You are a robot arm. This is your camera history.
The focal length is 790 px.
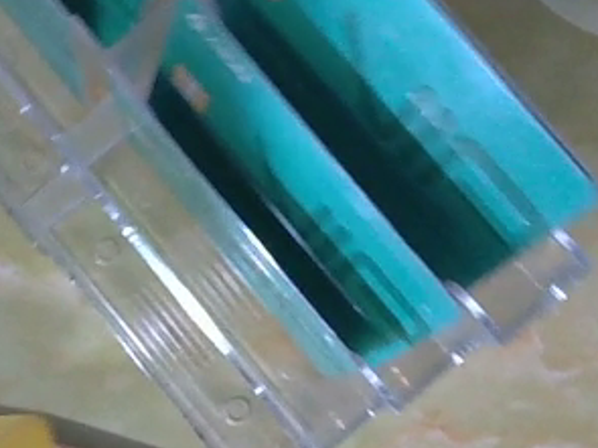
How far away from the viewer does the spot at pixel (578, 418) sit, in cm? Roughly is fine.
24 cm

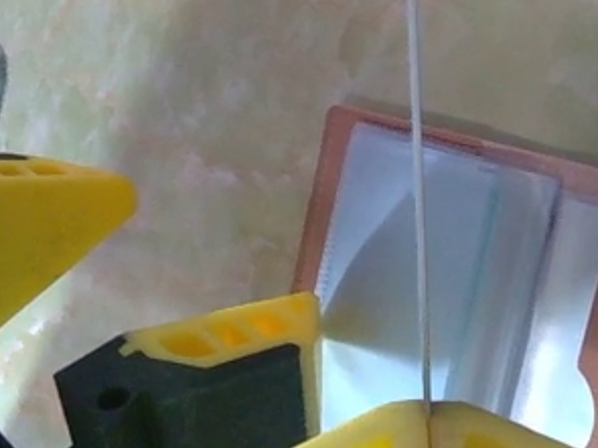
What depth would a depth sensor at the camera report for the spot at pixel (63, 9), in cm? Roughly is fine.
41 cm

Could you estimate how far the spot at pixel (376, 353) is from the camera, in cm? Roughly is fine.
21 cm

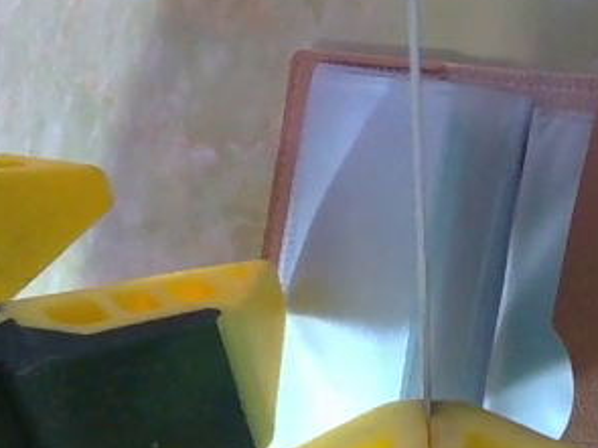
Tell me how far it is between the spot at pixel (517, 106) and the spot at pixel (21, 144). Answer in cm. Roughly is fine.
37 cm

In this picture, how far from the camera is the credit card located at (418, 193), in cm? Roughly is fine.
16 cm

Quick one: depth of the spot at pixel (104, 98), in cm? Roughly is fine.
35 cm

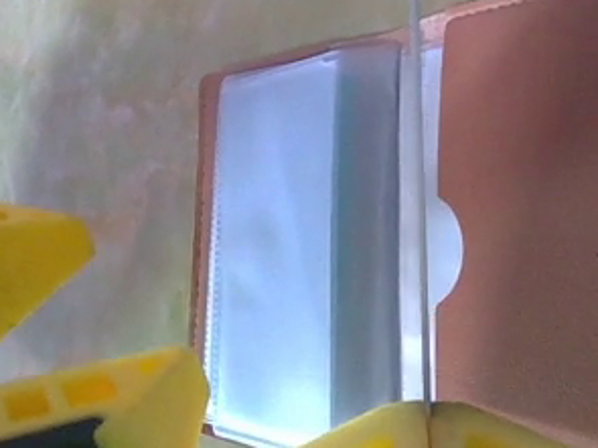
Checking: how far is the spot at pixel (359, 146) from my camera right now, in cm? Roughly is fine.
18 cm

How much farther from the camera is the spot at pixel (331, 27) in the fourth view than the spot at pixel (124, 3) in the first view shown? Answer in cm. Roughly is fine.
3 cm

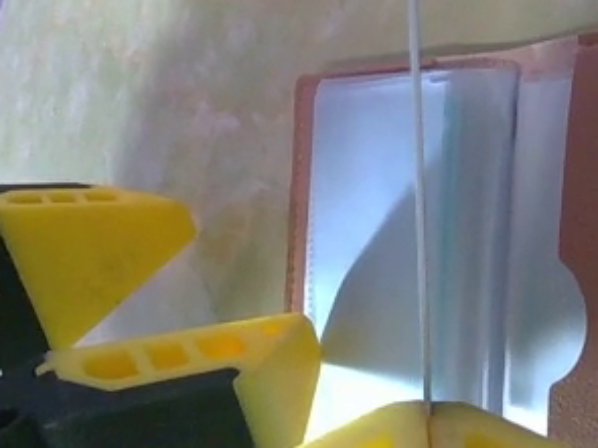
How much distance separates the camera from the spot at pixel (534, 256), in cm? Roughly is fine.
16 cm

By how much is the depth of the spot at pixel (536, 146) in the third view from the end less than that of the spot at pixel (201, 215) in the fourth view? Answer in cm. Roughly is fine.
11 cm

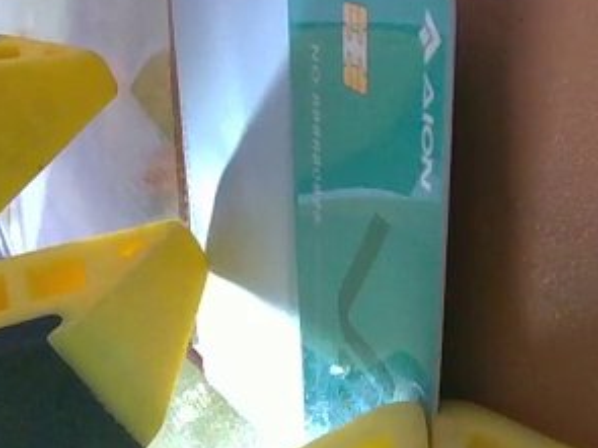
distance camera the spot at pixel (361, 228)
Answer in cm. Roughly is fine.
11 cm

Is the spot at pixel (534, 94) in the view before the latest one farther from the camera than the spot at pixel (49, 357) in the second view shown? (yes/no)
No

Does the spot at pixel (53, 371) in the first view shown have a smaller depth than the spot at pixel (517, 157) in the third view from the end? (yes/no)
No

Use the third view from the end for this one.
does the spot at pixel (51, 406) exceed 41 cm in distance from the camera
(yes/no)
No

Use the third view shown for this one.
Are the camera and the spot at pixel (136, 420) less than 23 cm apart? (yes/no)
Yes

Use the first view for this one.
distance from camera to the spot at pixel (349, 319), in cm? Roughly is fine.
18 cm

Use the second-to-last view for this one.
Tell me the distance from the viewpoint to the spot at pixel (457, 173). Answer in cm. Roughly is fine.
17 cm

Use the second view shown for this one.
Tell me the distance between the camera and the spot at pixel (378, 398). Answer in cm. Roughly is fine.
21 cm

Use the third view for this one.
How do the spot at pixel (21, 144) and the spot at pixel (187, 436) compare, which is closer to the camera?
The spot at pixel (187, 436)

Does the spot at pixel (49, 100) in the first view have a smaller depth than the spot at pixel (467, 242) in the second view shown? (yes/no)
No

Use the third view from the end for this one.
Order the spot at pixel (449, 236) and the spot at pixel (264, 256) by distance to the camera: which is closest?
The spot at pixel (449, 236)

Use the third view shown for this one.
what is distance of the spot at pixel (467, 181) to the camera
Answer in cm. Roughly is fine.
15 cm

